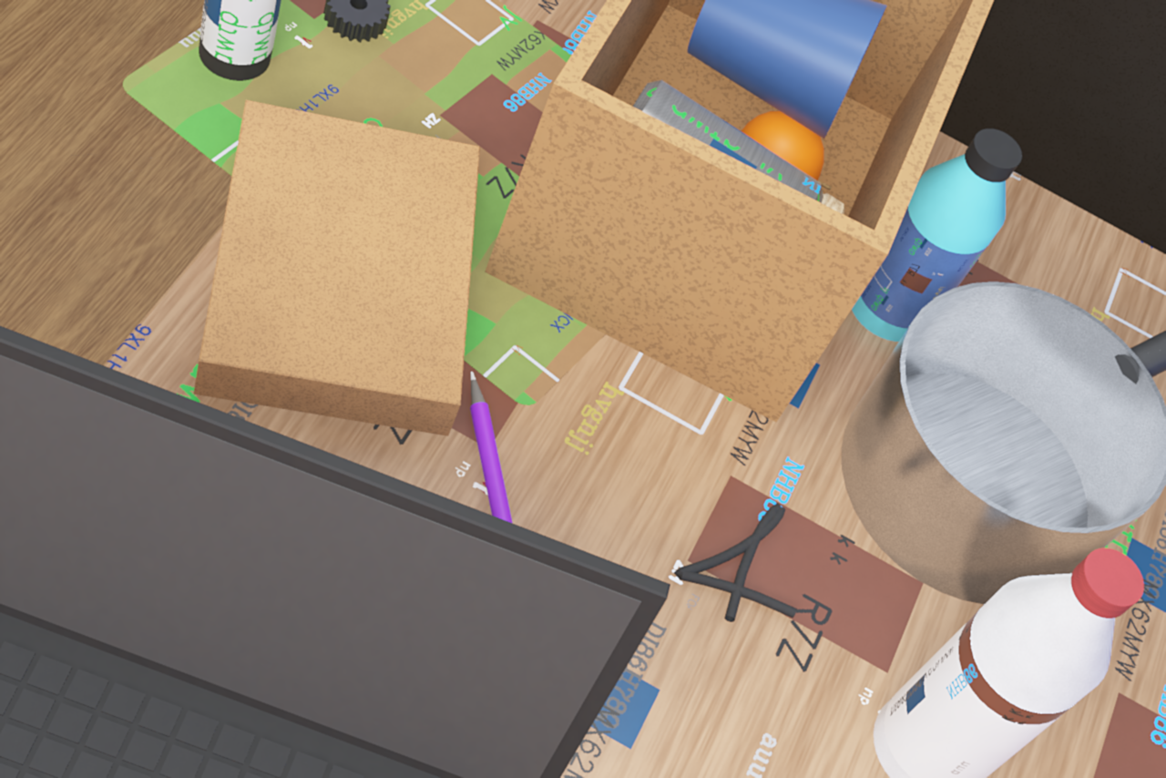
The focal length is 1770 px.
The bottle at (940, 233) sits 105.7 centimeters from the camera.
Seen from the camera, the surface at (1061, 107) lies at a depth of 154.0 centimeters.
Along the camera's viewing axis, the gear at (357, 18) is 115.1 centimeters out.
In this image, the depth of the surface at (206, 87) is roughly 110.5 centimeters.
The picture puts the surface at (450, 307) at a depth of 101.8 centimeters.
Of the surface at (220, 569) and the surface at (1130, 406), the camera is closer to the surface at (220, 569).
